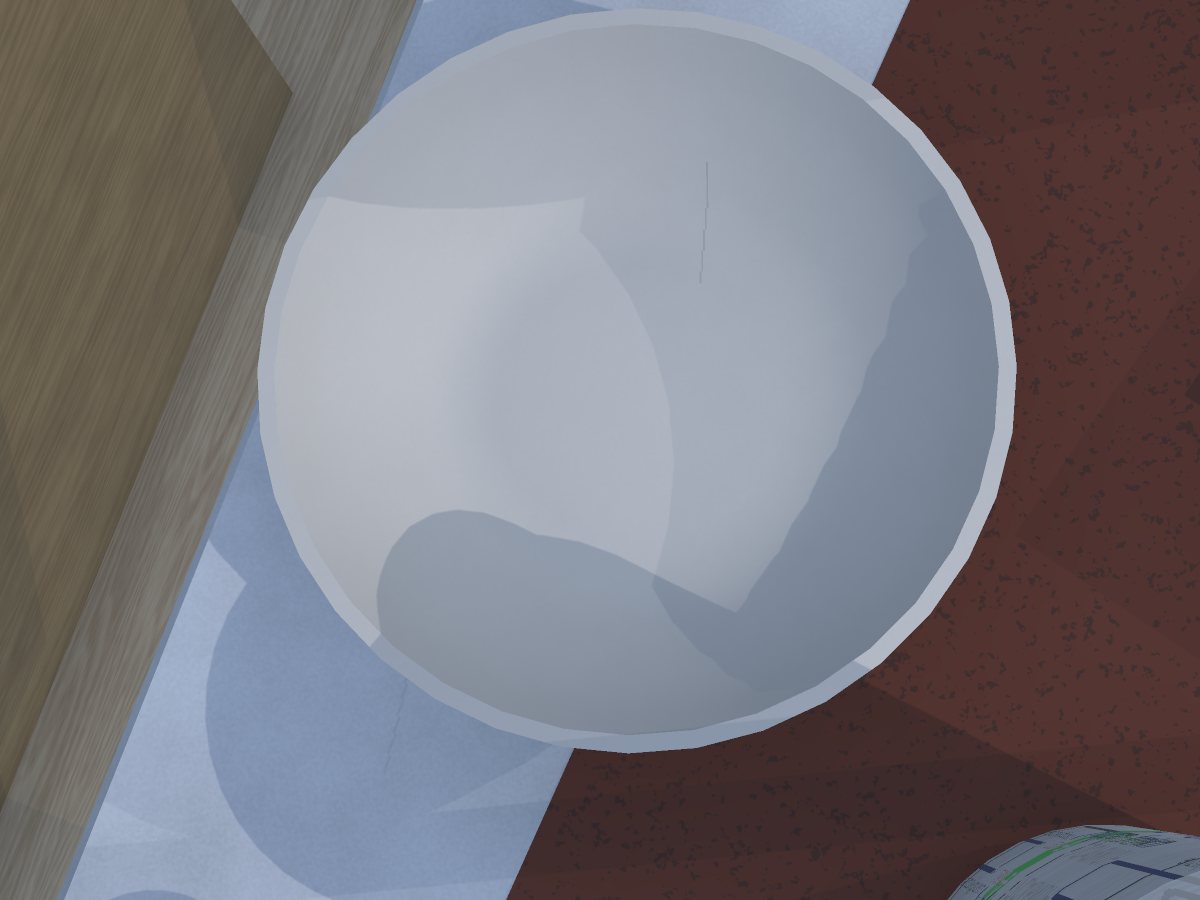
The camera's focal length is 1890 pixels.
camera-to-bowl at column 636, row 380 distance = 14.0 inches
the spot at pixel column 603, row 355 depth (from camera) = 14.0 inches
more remote of the spot at pixel column 721, row 609 and the spot at pixel column 51, row 787 = the spot at pixel column 51, row 787
the spot at pixel column 250, row 380 or the spot at pixel column 339, row 783 in front = the spot at pixel column 339, row 783
